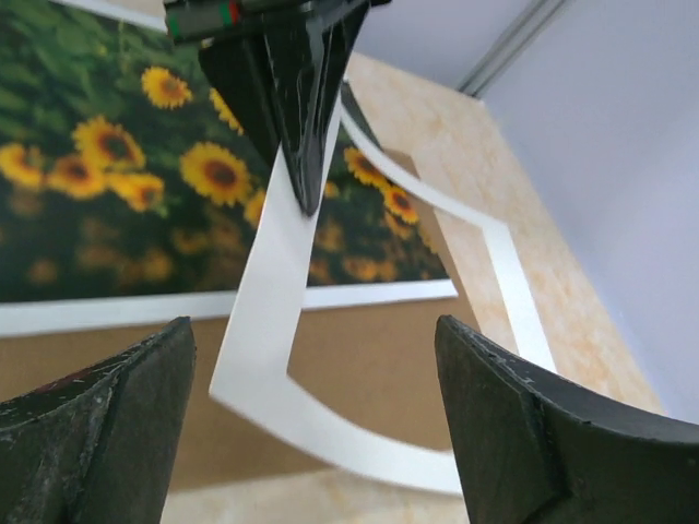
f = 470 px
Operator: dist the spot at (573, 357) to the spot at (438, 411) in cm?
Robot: roughly 22.0 cm
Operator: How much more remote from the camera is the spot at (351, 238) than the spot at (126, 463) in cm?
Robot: roughly 30.3 cm
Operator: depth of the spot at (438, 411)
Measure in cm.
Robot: roughly 34.6 cm
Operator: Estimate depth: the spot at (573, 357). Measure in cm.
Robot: roughly 49.2 cm
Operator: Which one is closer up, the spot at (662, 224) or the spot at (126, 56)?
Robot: the spot at (126, 56)
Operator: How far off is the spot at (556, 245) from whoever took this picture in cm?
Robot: roughly 62.1 cm
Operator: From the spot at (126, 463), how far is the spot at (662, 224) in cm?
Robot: roughly 64.8 cm
